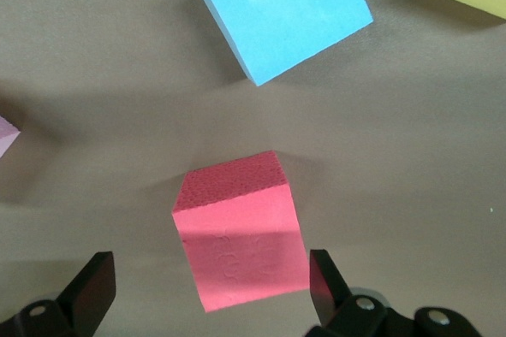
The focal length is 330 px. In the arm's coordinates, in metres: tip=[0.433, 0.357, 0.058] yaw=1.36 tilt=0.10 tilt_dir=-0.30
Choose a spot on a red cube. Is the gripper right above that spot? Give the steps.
Red cube: at (239, 241)
Spot straight below the gripper: (212, 250)
Error right in the image ≈ 0.013 m
Error up in the image ≈ 0.006 m
Image right, in the arm's axes = (cos(yaw), sin(yaw)) = (cos(1.36), sin(1.36)) = (0.209, 0.978)
Image up, in the arm's axes = (-sin(yaw), cos(yaw)) = (-0.978, 0.209)
Move = error right × image right + error up × image up = 0.013 × (0.209, 0.978) + 0.006 × (-0.978, 0.209) = (-0.003, 0.014) m
Goal = tip + move = (0.433, 0.357) + (-0.003, 0.014) = (0.430, 0.371) m
Distance to move = √((-0.003)² + 0.014²) = 0.014 m
Lined up (within 0.02 m)? 0.014 < 0.02, so yes
